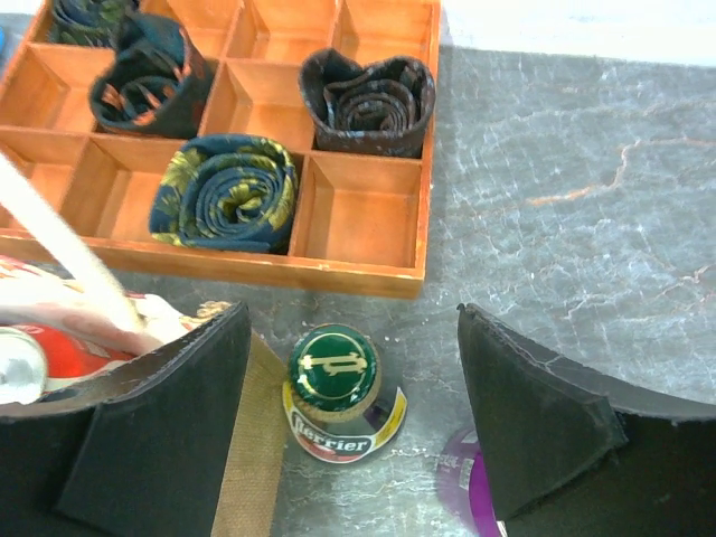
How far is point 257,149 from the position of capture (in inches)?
12.00

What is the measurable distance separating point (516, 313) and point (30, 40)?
44.7 centimetres

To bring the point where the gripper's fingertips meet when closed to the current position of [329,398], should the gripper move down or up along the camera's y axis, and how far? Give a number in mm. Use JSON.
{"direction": "down", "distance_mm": 19}

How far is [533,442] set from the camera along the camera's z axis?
0.291 ft

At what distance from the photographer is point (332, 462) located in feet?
0.63

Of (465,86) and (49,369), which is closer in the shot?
(49,369)

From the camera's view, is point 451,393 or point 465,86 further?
point 465,86

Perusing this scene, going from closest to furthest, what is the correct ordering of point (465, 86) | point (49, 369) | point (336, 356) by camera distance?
1. point (336, 356)
2. point (49, 369)
3. point (465, 86)

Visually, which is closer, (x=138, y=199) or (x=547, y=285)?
(x=547, y=285)

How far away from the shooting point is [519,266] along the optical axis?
1.089ft

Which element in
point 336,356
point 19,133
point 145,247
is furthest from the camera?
point 19,133

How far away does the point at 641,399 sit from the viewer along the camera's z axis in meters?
0.07

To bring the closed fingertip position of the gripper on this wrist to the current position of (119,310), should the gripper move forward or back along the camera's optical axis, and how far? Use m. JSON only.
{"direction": "forward", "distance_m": 0.023}

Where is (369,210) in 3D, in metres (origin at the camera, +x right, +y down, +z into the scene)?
(0.009, -0.047, 0.347)

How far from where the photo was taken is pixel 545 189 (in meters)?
0.36

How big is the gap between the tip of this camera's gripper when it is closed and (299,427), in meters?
0.06

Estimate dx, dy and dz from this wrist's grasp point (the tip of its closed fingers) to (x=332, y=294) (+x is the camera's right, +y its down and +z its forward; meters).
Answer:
(-0.017, 0.002, 0.176)

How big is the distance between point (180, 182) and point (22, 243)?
11.9 cm

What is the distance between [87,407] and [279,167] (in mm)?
257

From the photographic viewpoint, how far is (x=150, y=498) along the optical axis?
78 millimetres

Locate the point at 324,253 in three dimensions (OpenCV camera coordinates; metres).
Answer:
(-0.025, -0.013, 0.333)

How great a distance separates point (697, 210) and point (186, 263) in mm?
398

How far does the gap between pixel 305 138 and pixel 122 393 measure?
0.33 metres

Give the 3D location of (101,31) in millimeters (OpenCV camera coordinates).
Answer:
(-210, -195, 353)

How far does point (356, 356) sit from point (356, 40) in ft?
1.21

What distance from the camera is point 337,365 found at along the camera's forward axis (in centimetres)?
12.2

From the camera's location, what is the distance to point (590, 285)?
1.069 ft
